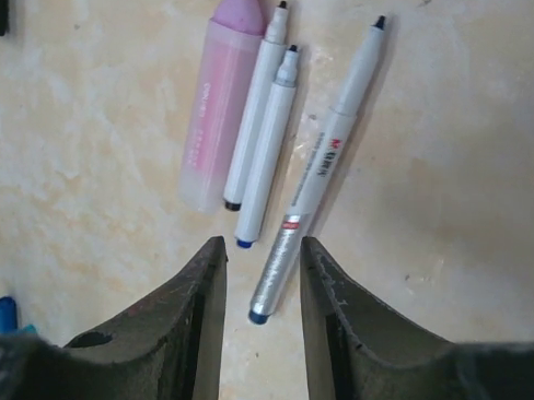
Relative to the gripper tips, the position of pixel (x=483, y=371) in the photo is lower.
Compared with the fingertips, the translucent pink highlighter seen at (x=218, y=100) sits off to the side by 0.7 inches left.
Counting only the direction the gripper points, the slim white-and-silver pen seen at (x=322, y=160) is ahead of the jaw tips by 1.3 inches.
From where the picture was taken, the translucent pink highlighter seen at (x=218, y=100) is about 7.2 inches away.
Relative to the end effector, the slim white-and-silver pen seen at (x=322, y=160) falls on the right.
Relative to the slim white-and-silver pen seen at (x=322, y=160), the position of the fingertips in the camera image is lower.
